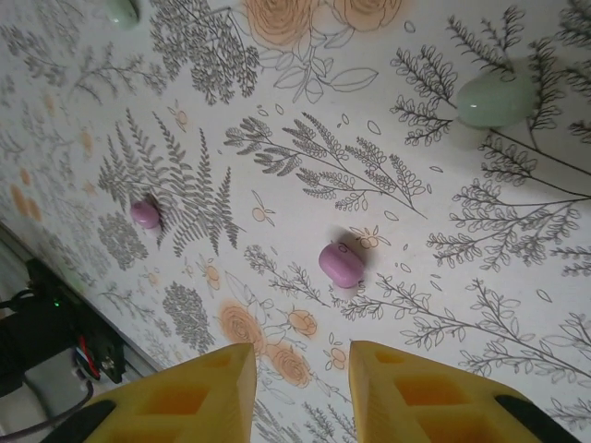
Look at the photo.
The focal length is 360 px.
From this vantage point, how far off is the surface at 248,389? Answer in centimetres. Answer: 8.3 centimetres
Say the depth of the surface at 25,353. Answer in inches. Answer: 14.6 inches
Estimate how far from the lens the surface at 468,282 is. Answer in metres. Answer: 0.141 metres
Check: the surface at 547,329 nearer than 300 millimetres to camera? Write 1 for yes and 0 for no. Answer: 1
